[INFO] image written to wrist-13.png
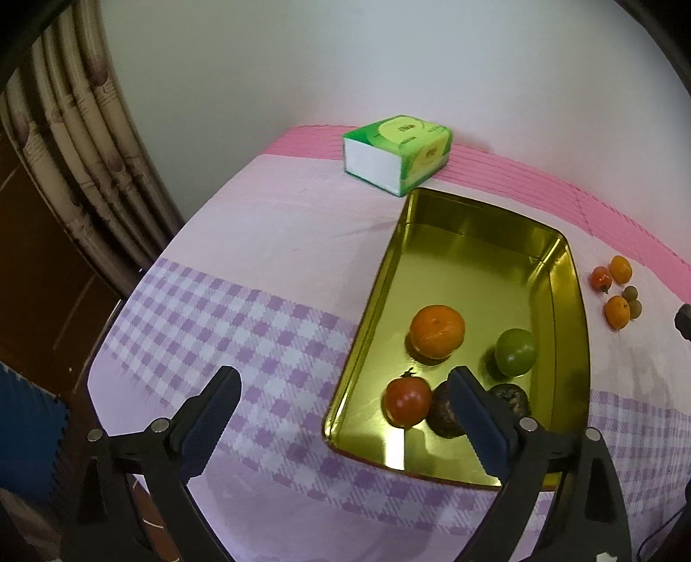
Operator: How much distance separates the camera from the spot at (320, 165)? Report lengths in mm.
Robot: 362 mm.
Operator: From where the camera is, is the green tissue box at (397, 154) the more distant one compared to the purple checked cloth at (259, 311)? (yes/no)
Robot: Yes.
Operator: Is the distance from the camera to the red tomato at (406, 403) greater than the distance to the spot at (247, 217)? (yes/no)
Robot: No.
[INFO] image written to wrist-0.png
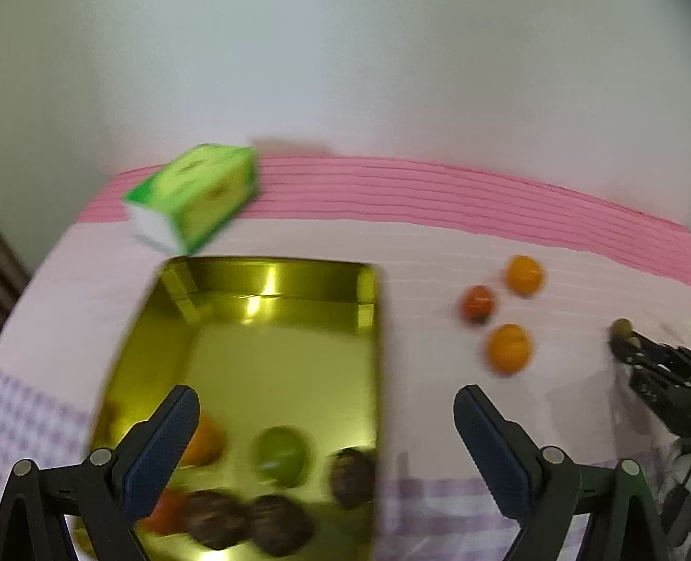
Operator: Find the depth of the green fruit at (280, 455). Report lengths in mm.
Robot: 155 mm.
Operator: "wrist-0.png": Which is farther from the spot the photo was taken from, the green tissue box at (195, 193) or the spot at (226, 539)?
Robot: The green tissue box at (195, 193).
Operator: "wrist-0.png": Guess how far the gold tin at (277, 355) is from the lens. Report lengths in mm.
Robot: 230 mm.
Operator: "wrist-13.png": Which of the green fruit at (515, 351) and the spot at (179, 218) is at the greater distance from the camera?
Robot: The spot at (179, 218).
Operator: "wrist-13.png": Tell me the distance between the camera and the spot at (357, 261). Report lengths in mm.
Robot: 251 mm.
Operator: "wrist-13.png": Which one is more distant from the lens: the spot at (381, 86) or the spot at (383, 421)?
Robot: The spot at (381, 86).
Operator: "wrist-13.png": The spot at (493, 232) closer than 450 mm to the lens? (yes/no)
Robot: Yes.
